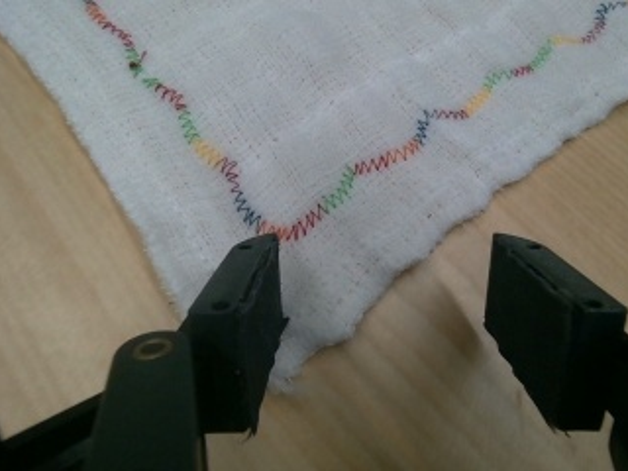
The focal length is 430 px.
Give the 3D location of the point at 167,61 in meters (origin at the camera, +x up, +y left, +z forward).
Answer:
(0.054, 0.045, 0.137)

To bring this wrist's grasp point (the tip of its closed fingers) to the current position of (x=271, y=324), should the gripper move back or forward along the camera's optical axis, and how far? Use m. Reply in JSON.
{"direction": "back", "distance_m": 0.027}

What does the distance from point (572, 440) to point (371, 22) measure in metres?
0.143

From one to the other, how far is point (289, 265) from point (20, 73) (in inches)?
4.06

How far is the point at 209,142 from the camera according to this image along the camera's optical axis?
130 mm

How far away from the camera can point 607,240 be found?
0.121 meters

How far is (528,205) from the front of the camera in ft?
0.409

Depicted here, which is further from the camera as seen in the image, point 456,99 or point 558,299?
point 456,99

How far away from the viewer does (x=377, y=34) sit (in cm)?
14.8

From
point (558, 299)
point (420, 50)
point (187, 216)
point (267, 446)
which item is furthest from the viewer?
point (420, 50)

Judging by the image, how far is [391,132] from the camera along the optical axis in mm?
133

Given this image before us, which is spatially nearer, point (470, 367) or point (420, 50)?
point (470, 367)

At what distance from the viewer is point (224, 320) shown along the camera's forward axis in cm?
6.5

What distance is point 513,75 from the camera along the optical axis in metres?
0.143

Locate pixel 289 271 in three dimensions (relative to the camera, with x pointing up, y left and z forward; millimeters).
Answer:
(-10, 6, 115)

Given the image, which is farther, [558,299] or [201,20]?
[201,20]

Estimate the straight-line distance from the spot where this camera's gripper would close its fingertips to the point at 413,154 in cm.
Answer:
4.1

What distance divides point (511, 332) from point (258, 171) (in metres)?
0.081

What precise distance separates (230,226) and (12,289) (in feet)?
0.181

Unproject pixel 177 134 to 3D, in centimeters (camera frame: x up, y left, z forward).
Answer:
(3.0, 4.0, 13.0)

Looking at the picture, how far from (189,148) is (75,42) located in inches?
2.11

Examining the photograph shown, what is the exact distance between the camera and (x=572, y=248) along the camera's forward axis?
12.0 cm

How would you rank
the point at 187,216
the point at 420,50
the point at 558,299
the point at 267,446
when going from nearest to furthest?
the point at 558,299 < the point at 267,446 < the point at 187,216 < the point at 420,50

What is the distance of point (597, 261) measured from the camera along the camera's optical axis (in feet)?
0.388

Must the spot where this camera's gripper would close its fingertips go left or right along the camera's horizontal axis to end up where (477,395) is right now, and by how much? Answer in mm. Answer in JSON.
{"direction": "right", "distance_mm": 23}

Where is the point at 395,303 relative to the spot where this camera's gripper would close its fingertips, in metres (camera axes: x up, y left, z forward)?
(-0.010, -0.004, 0.001)

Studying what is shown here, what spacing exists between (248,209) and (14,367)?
6.7cm
